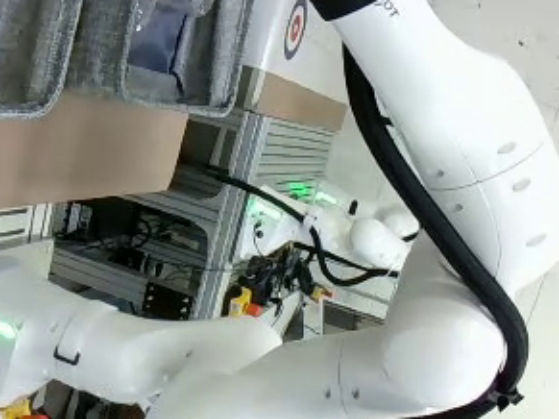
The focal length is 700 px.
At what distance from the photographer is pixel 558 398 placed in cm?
324.7

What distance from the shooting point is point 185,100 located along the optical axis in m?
0.84

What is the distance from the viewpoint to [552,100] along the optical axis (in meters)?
3.14

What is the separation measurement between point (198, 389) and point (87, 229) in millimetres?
1611

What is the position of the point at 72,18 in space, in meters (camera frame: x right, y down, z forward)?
(-0.163, -0.158, 0.532)

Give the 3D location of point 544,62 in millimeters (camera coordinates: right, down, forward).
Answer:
(1262, -726, 3132)

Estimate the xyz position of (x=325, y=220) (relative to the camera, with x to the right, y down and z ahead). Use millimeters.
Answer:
(135, 29, 2025)

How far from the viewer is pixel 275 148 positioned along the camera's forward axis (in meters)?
2.11

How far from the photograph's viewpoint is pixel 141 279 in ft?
6.61

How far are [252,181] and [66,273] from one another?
2.096 feet

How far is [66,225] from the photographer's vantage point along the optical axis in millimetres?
2139

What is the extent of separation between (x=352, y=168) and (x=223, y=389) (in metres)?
2.53

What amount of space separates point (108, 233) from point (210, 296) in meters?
0.55

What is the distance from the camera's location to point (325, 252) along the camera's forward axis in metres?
1.99

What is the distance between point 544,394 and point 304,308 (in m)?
1.42

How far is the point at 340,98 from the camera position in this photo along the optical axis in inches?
106.25

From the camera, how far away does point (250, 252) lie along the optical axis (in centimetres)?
197.5

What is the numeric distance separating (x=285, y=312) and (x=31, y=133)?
2.00 m
